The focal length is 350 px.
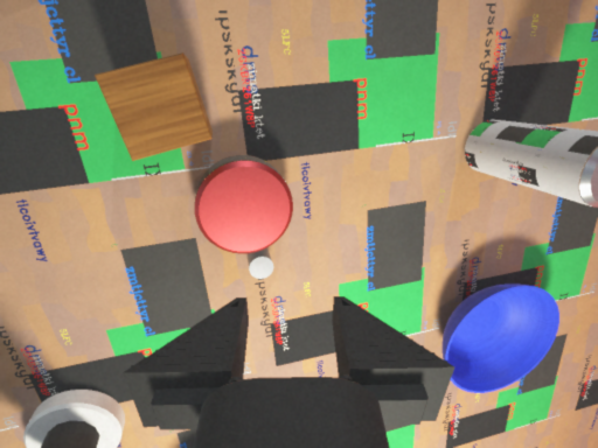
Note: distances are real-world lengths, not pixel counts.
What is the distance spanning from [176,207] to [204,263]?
0.063 metres

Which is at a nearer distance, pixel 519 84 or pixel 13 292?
pixel 13 292

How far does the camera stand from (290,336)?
0.401 meters

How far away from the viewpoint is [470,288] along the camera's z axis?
43.7 centimetres

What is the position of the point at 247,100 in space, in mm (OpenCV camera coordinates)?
(-45, -106, 301)

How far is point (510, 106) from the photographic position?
36.0 cm

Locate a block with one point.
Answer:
[155, 105]

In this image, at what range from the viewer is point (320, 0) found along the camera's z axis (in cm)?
28.6

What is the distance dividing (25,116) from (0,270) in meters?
0.138

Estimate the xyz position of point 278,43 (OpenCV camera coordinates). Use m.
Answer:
(-0.017, -0.150, 0.291)

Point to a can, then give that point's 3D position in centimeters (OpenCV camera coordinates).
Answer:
(243, 204), at (-4.7, -1.6, 29.7)

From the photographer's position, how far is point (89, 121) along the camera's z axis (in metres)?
0.280

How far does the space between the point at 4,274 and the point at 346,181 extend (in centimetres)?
32.1

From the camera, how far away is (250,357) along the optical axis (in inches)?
15.70

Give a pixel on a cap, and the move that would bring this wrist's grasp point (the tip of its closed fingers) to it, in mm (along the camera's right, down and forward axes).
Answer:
(261, 264), offset (-32, -1, 169)

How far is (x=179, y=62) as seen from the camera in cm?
23.0

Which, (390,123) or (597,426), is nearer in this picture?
(390,123)

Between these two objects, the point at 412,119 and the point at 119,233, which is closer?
the point at 119,233

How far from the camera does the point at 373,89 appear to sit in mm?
322

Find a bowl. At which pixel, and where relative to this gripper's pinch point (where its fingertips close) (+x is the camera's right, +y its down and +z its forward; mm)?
(499, 336), offset (272, 112, 307)

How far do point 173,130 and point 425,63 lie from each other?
0.236 m
